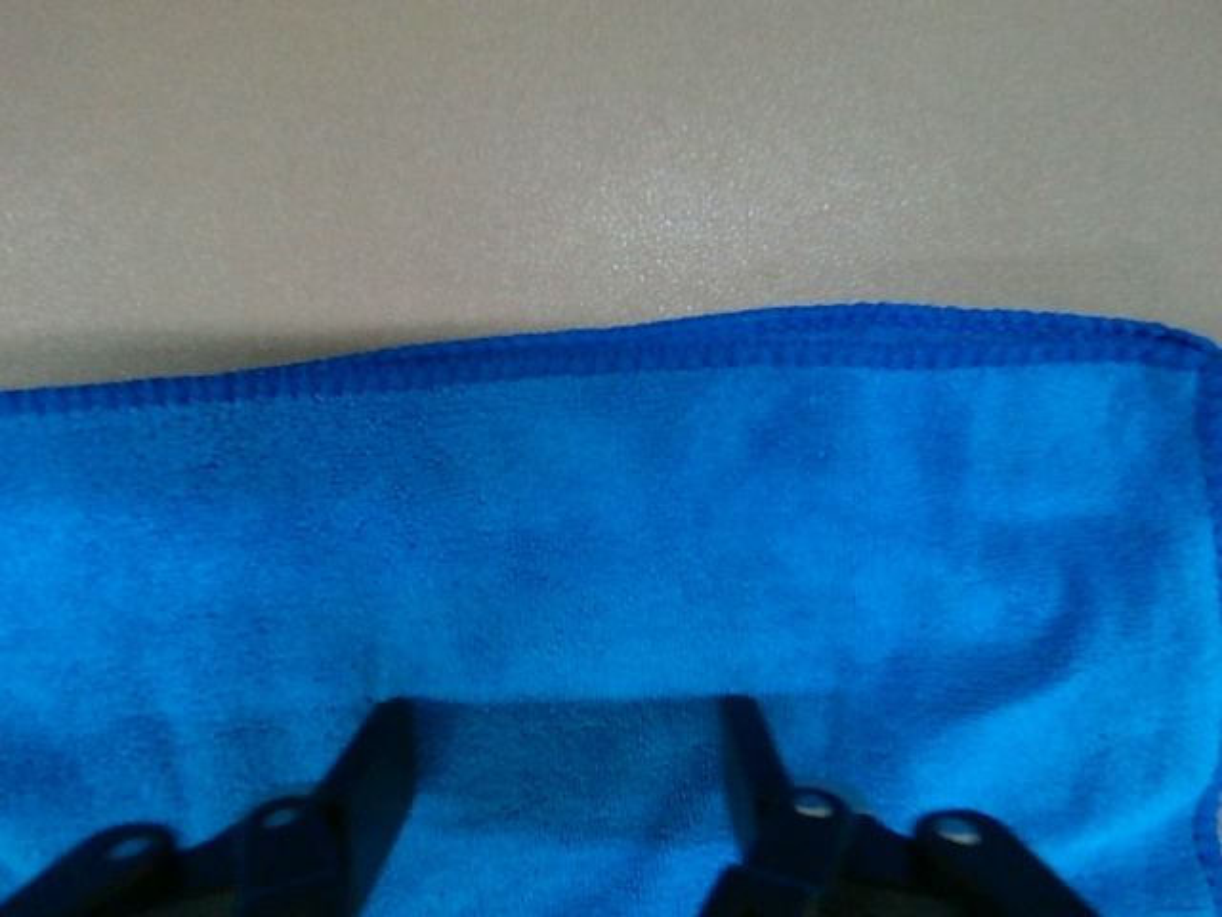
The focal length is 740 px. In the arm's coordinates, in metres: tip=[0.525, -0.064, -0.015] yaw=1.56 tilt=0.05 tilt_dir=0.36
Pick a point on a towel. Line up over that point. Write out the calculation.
Towel: pixel (919, 526)
Spot straight below the gripper: (566, 730)
Error right in the picture ≈ 0.067 m
Error up in the picture ≈ 0.050 m
Picture right, in the arm's axes = (cos(yaw), sin(yaw)) = (cos(1.56), sin(1.56)) = (0.011, 1.000)
Picture up, in the arm's axes = (-sin(yaw), cos(yaw)) = (-1.000, 0.011)
Move = error right * picture right + error up * picture up = 0.067 * (0.011, 1.000) + 0.050 * (-1.000, 0.011) = (-0.049, 0.068) m
Goal = tip + move = (0.525, -0.064) + (-0.049, 0.068) = (0.476, 0.004) m
Distance to move = sqrt((-0.049)^2 + 0.068^2) = 0.084 m
Already lined up (within 0.02 m)? 0.084 >= 0.02, so no
